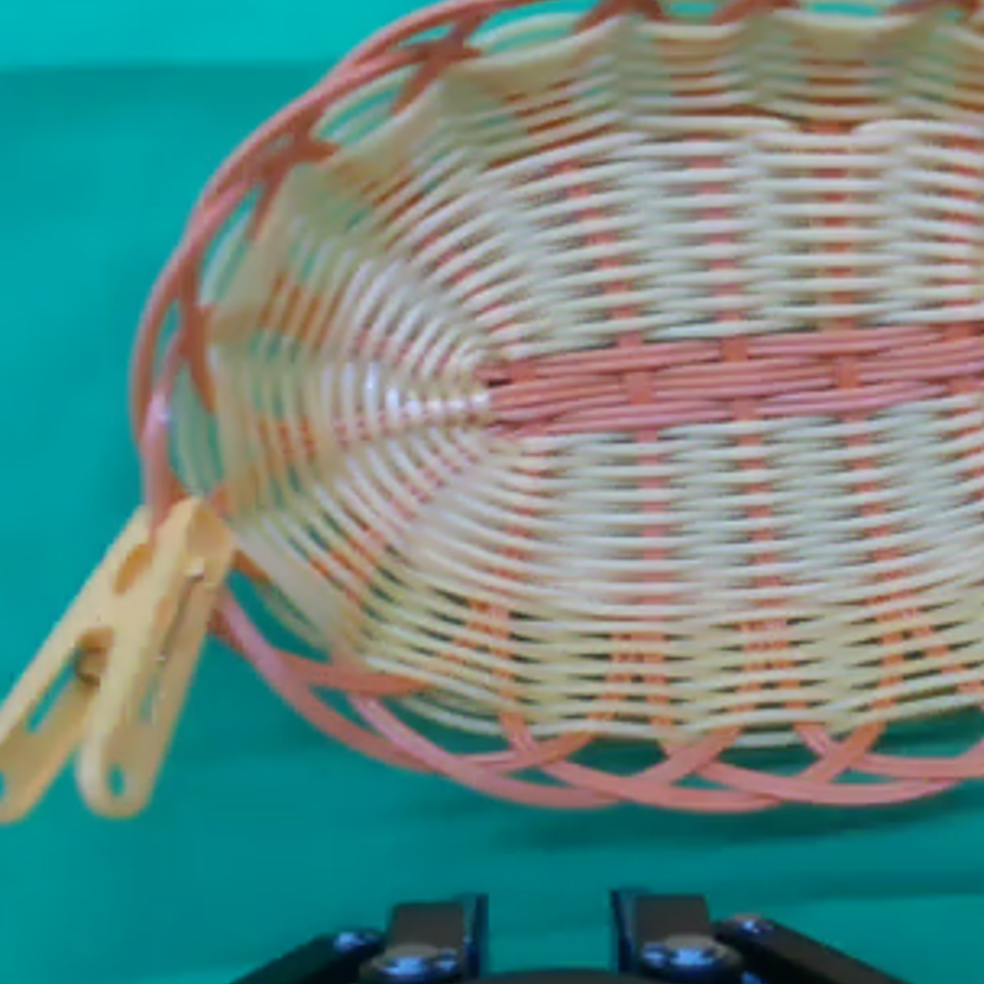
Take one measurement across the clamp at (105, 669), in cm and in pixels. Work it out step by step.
Actual size ≈ 2.4 cm
Edge pixels: (51, 634), (179, 717)
Apparent size = √((179 − 51)² + (717 − 634)²) = 153 px
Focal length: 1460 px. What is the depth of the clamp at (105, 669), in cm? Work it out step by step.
Depth = focal length × actual size ÷ apparent size = 1460 × 2.4 ÷ 153 = 22.9 cm
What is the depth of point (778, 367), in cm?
28.4
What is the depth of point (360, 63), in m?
0.24
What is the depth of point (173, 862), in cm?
30.6
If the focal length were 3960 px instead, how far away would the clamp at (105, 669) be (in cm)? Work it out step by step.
Depth = focal length × actual size ÷ apparent size = 3960 × 2.4 ÷ 153 = 62.1 cm
